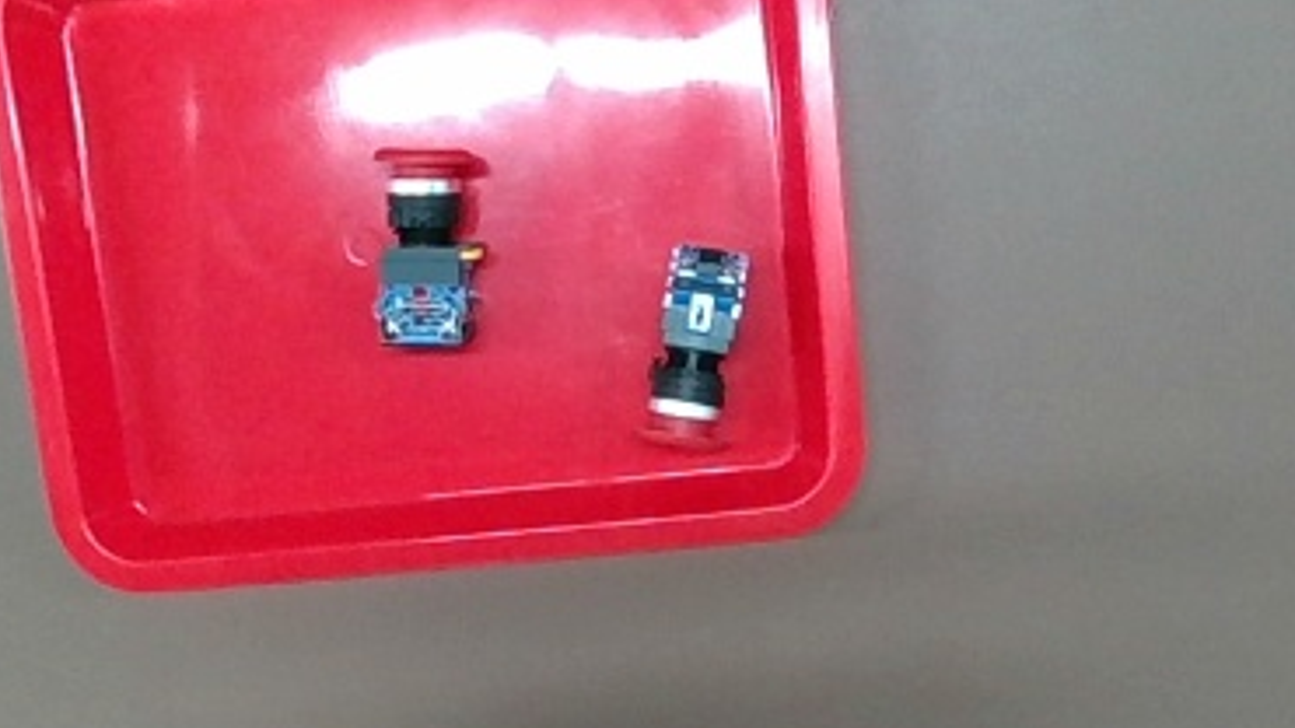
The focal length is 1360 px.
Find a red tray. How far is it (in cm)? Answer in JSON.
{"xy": [603, 26], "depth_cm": 54.2}
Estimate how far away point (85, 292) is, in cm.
55.8
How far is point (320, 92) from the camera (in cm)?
55.0
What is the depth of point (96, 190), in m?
0.560
